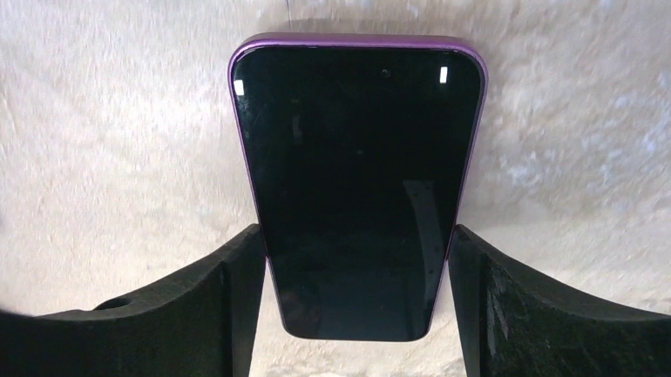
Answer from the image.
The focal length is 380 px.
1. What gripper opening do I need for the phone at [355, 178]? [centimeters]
About 7.0 cm, judging by the image.
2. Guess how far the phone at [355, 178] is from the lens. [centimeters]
That's 12.3 cm.
